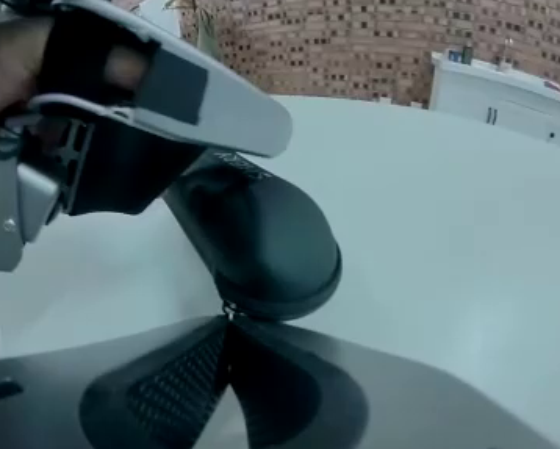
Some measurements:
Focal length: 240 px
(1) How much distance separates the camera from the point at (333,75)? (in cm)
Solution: Roughly 177.8 cm.
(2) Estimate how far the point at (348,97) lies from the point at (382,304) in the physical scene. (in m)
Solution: Roughly 2.094 m.
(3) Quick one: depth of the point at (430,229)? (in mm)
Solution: Roughly 196 mm.
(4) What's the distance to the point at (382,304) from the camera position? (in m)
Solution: Roughly 0.151 m.
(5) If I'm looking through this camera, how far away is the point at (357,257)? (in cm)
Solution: Roughly 18.1 cm.
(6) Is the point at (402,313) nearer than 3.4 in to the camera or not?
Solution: Nope.
